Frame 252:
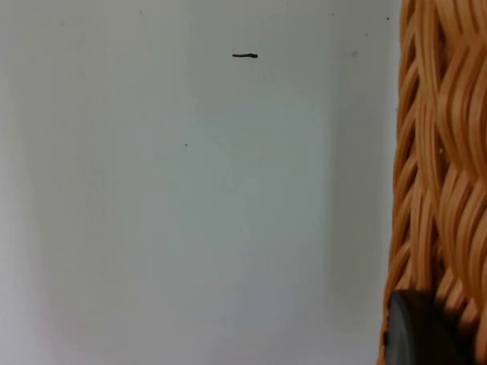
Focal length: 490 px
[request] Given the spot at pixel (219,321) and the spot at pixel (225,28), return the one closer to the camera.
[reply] the spot at pixel (225,28)
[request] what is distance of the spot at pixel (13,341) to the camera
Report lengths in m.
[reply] 0.256 metres
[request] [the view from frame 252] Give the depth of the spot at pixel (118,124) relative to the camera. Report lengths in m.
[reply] 0.248 metres
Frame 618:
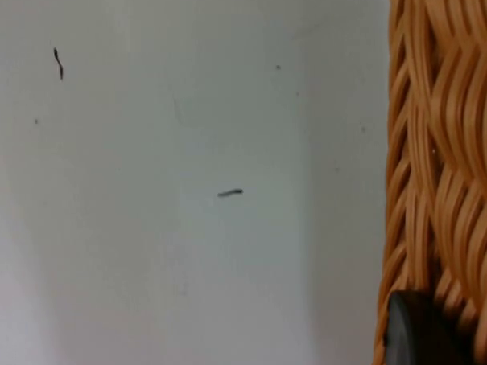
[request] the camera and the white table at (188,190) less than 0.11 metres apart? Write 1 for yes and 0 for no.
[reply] 0
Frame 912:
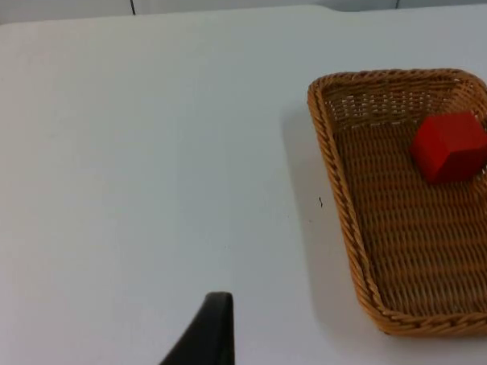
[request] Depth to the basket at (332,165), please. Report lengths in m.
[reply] 0.446 metres
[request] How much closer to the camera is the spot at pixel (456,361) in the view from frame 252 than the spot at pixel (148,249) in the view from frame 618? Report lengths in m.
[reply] 0.139 metres
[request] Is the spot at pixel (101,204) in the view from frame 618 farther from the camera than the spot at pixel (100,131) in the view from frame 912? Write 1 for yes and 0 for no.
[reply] 0
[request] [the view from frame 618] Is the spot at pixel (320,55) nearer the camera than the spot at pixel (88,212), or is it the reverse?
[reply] the spot at pixel (88,212)
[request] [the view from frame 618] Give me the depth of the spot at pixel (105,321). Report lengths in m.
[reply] 0.242 metres
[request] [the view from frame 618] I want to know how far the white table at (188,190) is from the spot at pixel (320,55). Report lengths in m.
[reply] 0.106 metres
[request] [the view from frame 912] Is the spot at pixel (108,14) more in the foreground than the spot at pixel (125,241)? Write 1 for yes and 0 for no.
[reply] 0
